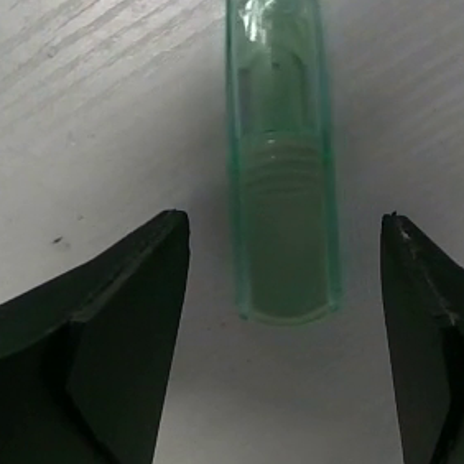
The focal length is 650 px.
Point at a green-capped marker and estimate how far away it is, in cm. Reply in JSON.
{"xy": [282, 176], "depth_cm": 15.2}
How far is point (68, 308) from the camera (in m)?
0.09
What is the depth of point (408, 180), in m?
0.16
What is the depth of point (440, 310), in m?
0.09
